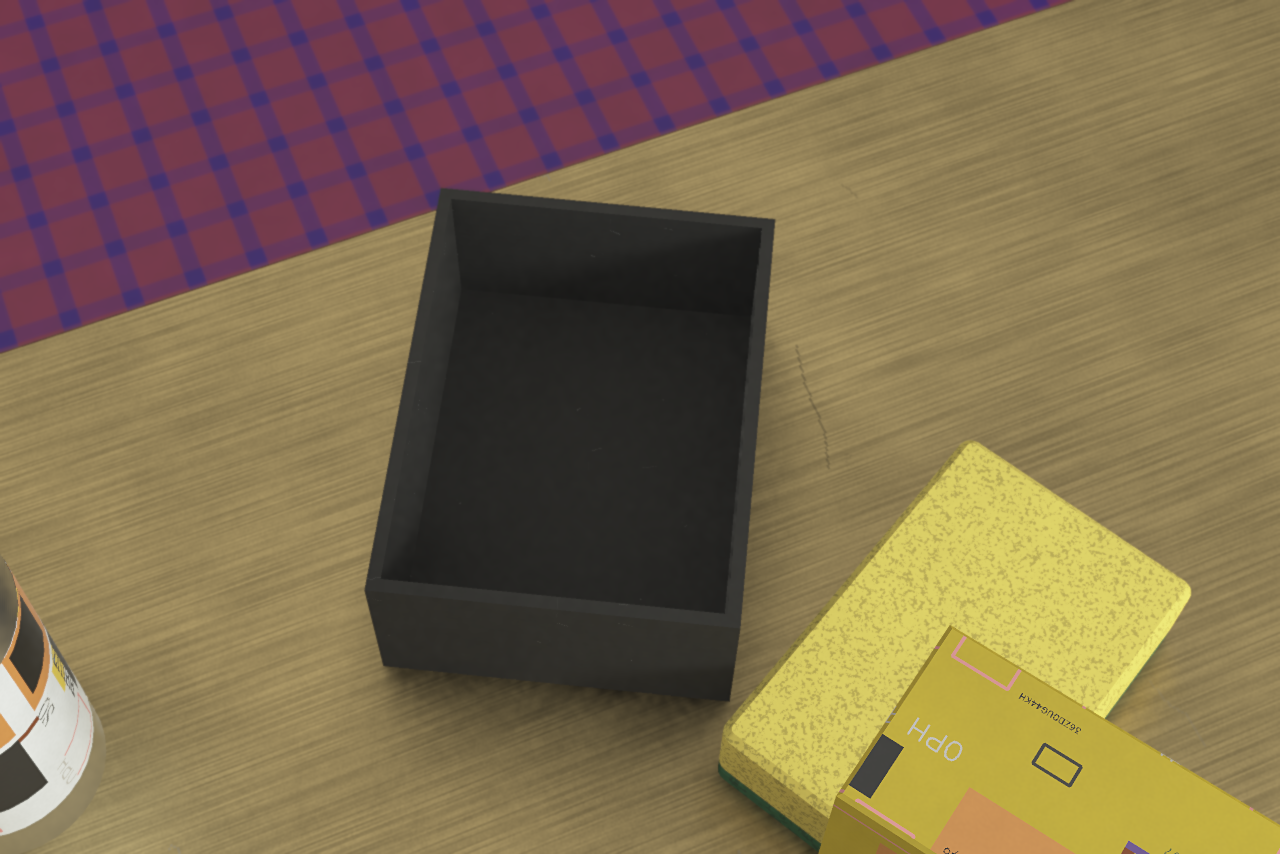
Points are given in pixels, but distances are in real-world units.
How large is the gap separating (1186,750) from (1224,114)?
0.692 feet

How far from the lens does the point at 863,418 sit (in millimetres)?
558

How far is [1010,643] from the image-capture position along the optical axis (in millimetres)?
493

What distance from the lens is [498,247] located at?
21.77 inches

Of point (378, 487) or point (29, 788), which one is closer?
point (29, 788)

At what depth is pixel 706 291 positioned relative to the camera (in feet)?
1.84

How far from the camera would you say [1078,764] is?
13.33 inches

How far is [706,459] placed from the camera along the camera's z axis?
1.795 feet

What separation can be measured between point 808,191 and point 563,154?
3.883 ft

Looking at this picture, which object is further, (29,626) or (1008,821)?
(29,626)

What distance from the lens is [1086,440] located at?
55.5 cm

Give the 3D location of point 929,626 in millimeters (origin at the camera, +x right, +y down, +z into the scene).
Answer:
(72, 50, 495)

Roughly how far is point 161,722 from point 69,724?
41 mm

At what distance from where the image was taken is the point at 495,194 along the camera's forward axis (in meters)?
0.54

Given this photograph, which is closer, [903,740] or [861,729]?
[903,740]

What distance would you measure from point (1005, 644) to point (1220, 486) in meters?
0.10

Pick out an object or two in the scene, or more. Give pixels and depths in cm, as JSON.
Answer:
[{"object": "sponge", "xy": [928, 580], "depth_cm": 50.1}]

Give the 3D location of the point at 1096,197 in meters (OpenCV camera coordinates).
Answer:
(0.137, -0.069, 0.597)
